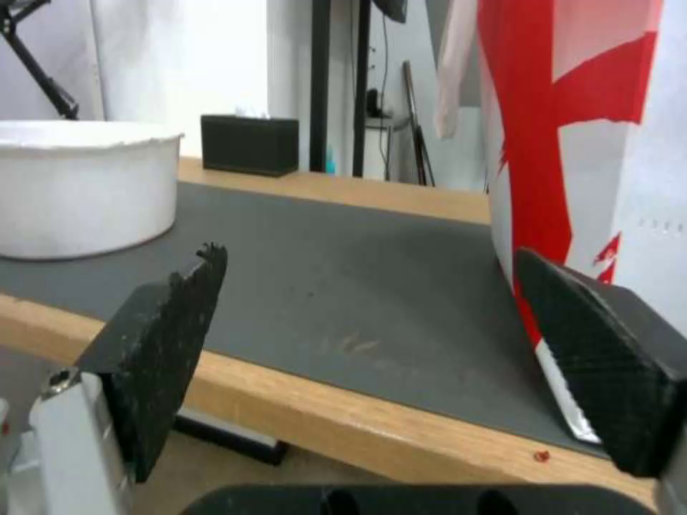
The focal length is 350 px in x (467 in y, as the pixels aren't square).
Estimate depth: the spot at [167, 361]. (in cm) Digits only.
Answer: 8.7
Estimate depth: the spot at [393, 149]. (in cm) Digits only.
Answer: 220.0
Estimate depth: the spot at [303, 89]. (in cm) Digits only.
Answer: 109.2
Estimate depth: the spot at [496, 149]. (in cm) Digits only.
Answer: 27.0
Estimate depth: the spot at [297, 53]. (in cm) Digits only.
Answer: 102.4
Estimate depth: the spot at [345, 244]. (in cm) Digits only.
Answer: 46.1
